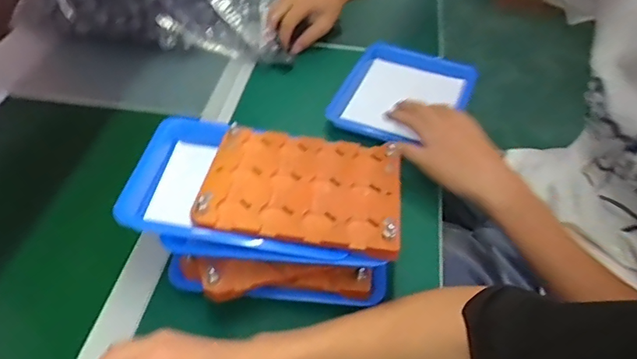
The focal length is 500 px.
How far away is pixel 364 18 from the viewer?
3.491 ft

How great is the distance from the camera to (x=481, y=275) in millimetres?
663

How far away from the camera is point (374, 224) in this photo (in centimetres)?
46.4

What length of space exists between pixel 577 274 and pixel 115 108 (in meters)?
0.649

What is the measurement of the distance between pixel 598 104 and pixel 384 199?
1.110 feet

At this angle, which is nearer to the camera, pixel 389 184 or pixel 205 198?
pixel 205 198

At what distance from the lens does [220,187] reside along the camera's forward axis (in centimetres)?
48.3

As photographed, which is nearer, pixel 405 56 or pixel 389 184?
pixel 389 184

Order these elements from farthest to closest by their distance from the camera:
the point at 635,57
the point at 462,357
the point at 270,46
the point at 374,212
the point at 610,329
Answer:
1. the point at 270,46
2. the point at 635,57
3. the point at 374,212
4. the point at 462,357
5. the point at 610,329

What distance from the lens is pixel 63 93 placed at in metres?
0.752

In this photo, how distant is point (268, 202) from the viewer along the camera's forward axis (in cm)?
47.0

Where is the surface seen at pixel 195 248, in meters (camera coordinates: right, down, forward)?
(-0.113, 0.064, 0.457)

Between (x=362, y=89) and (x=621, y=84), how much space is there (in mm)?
427

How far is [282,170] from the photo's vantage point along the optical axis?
0.514 meters

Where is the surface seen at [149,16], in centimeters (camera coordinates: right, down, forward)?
(-27.3, -26.2, 81.0)

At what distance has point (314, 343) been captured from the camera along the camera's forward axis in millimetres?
404

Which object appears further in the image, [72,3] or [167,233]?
[72,3]

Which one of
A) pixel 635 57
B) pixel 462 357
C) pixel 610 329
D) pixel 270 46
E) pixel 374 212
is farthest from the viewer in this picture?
pixel 270 46

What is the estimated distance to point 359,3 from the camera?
103.7cm

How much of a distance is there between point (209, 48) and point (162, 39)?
0.075 m

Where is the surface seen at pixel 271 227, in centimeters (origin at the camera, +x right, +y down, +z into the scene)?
(-4.2, 4.3, 44.9)

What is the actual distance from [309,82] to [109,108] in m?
0.363

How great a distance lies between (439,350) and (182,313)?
236 mm
